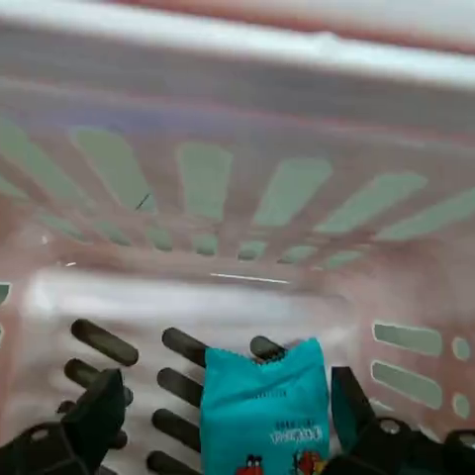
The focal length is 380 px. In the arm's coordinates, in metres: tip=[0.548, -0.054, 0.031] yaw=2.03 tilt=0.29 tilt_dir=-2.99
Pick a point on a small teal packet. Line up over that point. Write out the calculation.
Small teal packet: pixel (264, 426)
Going straight down, the gripper lands at: (230, 372)
Offset right in the image ~ 0.013 m
Offset up in the image ~ -0.018 m
Image right, in the arm's axes = (cos(yaw), sin(yaw)) = (cos(2.03), sin(2.03)) = (-0.443, 0.896)
Image up, in the arm's axes = (-sin(yaw), cos(yaw)) = (-0.896, -0.443)
Move = offset right * image right + offset up * image up = 0.013 * (-0.443, 0.896) + (-0.018) * (-0.896, -0.443) = (0.010, 0.020) m
New position = tip + move = (0.548, -0.054) + (0.010, 0.020) = (0.558, -0.034) m
Distance to move = sqrt(0.010**2 + 0.020**2) = 0.022 m
Lined up before the move (within 0.02 m)? 0.022 >= 0.02, so no
